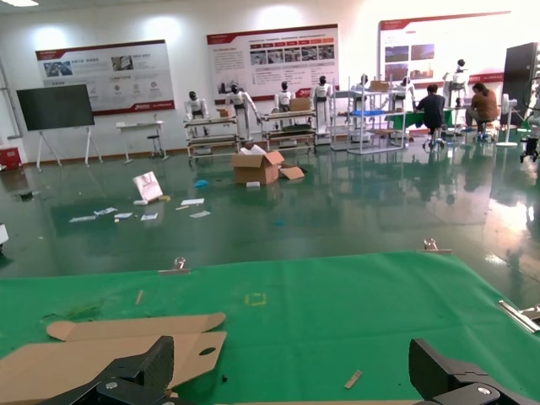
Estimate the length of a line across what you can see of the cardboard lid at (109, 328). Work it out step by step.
True size ≈ 30.1 cm
Endpoints: (47, 332), (221, 323)
Size in the image = √((221 - 47)² + (332 - 323)²) = 174 px
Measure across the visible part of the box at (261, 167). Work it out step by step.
True size ≈ 60.1 cm
Endpoints: (234, 170), (278, 166)
Size in the image = √((278 - 234)² + (170 - 166)²) = 44 px
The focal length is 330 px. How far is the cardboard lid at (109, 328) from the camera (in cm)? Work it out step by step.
Depth = focal length · true size / size in the image = 330 · 30.1 / 174 = 57.1 cm
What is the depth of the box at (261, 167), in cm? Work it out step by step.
Depth = focal length · true size / size in the image = 330 · 60.1 / 44 = 450.8 cm
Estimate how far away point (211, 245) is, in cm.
281.4
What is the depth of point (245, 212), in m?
3.585
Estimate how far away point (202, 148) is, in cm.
662.1
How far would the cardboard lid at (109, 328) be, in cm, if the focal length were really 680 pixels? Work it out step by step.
Depth = focal length · true size / size in the image = 680 · 30.1 / 174 = 117.6 cm
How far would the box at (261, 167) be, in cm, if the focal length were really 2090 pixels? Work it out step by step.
Depth = focal length · true size / size in the image = 2090 · 60.1 / 44 = 2854.8 cm
